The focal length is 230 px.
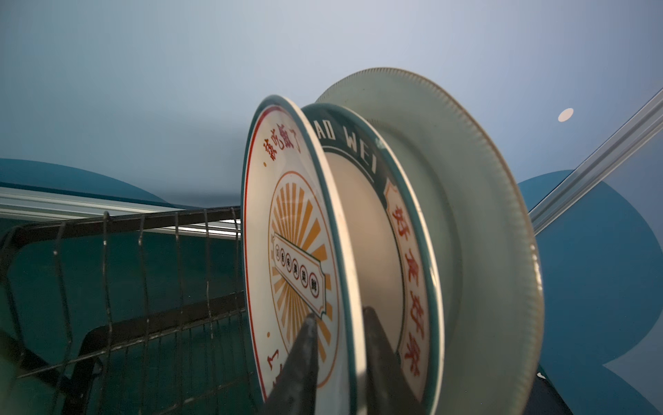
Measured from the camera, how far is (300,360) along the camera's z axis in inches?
2.70

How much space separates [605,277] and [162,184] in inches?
35.34

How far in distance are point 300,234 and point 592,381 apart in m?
0.728

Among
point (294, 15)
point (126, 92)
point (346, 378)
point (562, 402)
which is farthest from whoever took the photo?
point (562, 402)

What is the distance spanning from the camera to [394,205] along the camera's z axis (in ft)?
0.324

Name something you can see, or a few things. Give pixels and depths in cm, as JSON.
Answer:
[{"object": "sunburst plate", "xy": [287, 233], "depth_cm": 17.2}]

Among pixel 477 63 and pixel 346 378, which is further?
pixel 477 63

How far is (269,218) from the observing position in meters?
0.195

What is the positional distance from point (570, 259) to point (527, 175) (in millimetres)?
224

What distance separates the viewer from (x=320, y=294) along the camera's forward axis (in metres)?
0.135

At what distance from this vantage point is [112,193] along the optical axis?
0.404 m

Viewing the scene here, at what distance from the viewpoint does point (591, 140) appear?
0.490m

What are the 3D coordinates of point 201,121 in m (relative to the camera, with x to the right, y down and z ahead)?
(-0.195, -0.095, 0.345)

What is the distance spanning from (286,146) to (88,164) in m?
0.415

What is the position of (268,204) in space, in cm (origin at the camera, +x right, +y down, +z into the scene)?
(-5.4, 1.1, 19.5)

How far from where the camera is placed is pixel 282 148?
0.157 meters

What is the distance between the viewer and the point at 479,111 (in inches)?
15.79

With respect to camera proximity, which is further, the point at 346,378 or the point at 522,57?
the point at 522,57
